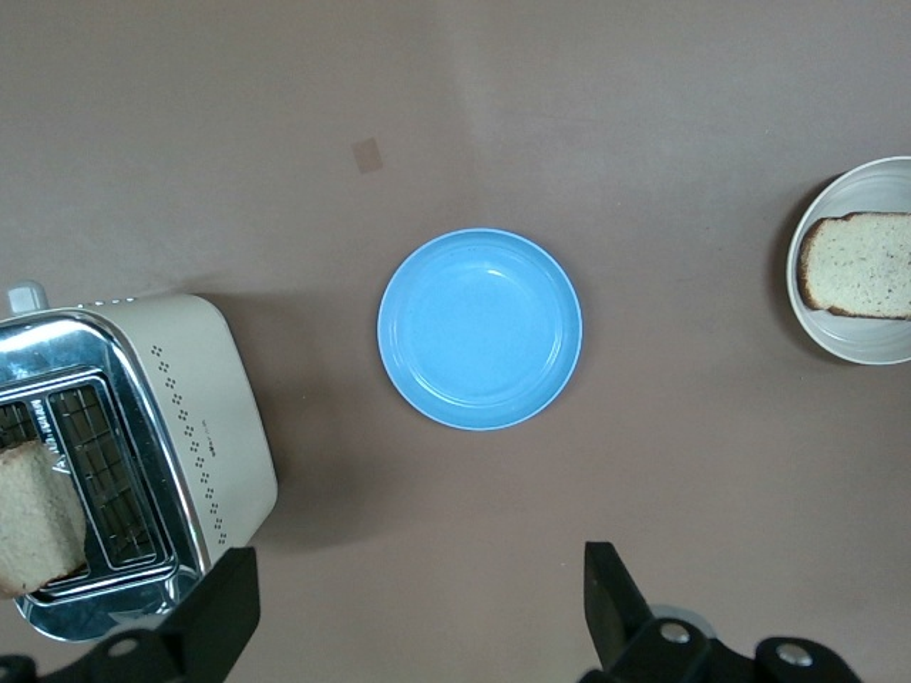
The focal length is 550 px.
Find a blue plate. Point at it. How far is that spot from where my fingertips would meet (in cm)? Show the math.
Where the fingertips would meet: pixel (425, 555), depth ≈ 16.4 cm
Blue plate: pixel (478, 327), depth ≈ 55.2 cm
Ahead = object depth − fingertip depth = 55.2 − 16.4 = 38.8 cm
Right of the fingertips ≈ 2.9 cm
Down from the fingertips ≈ -8.2 cm
Distance = √(ahead² + right² + down²) = √(38.8² + 2.9² + (-8.2)²) = 39.8 cm
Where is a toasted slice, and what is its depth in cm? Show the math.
Position in the image: (856, 255)
Edge pixels: (854, 214), (854, 316)
Apparent size = 316 − 214 = 102 px
Real size ≈ 9.9 cm
Distance = focal length × real size / apparent size = 550 × 9.9 / 102 = 53.4 cm
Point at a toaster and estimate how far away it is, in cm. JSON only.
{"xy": [131, 384], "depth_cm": 38.5}
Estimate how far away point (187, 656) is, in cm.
11.2
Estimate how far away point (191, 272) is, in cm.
54.9
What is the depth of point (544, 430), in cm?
57.6
